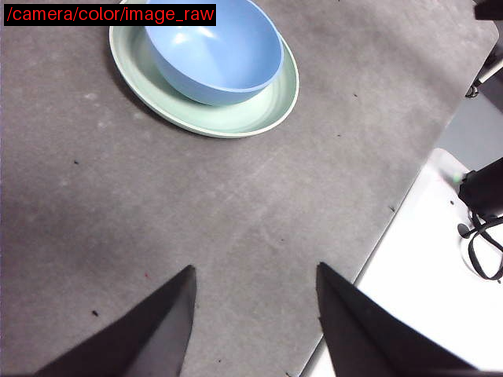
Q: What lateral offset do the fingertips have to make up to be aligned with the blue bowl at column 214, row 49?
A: left: 4.9 centimeters
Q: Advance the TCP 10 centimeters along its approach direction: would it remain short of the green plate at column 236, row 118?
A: yes
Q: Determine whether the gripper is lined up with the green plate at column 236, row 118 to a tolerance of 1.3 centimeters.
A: no
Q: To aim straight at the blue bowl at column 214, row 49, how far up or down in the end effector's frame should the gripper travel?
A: up: 7.8 centimeters
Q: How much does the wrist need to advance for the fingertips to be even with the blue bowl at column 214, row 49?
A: approximately 32.6 centimeters
